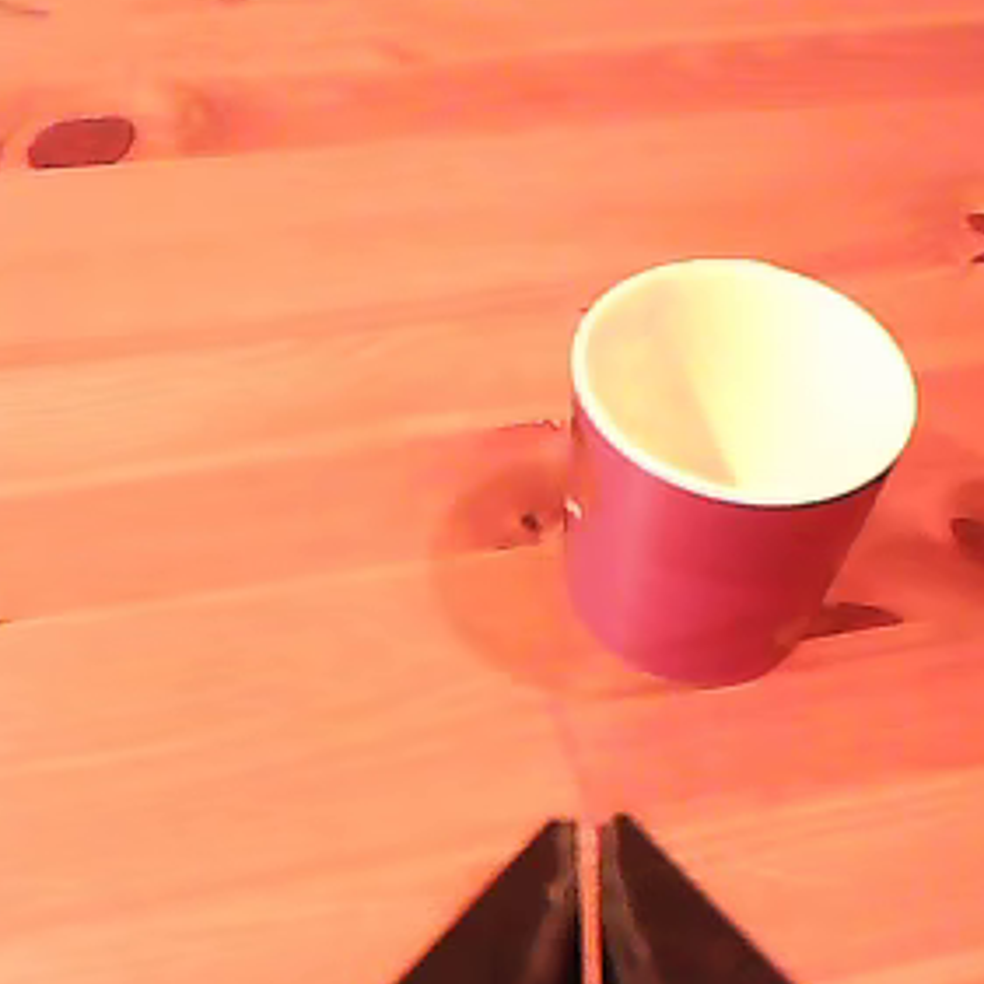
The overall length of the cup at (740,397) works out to 108 millimeters.
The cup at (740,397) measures 74 millimeters across.
